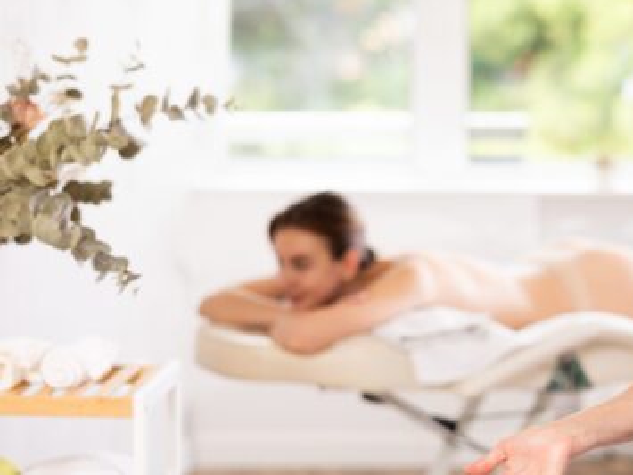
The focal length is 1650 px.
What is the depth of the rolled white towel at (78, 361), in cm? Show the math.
Opposite edges: (38, 373), (117, 354)
Physical size ≈ 12.3 cm
Size in pixels = √((117 - 38)² + (373 - 354)²) = 81 px
Distance from the camera = focal length × physical size / size in pixels = 1650 × 12.3 / 81 = 250.6 cm
